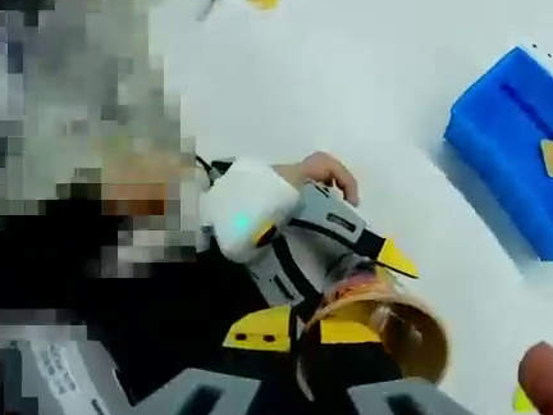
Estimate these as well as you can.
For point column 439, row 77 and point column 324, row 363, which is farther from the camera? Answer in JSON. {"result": "point column 439, row 77"}
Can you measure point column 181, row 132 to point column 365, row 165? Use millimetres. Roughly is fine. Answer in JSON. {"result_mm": 304}
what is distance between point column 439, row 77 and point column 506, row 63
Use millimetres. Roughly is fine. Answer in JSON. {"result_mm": 108}
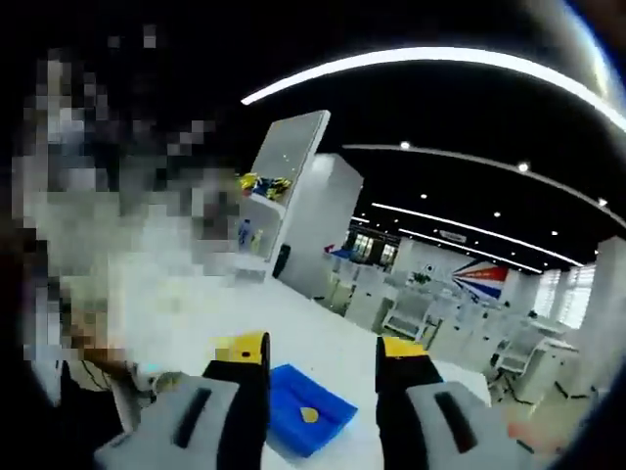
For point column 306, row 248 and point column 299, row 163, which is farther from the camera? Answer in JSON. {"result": "point column 306, row 248"}
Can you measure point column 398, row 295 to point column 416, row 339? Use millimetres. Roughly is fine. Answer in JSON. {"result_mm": 583}
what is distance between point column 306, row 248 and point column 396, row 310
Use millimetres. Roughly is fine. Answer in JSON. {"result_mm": 1534}
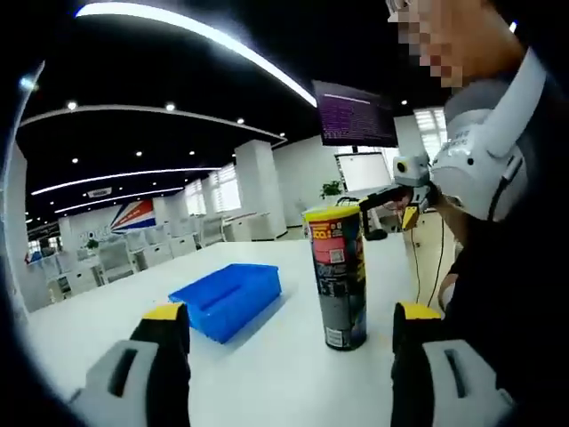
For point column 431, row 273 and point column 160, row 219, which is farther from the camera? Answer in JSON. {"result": "point column 160, row 219"}
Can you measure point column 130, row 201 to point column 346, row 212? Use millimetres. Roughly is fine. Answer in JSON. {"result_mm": 7047}
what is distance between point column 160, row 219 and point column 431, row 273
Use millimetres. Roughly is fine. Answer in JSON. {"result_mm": 6983}
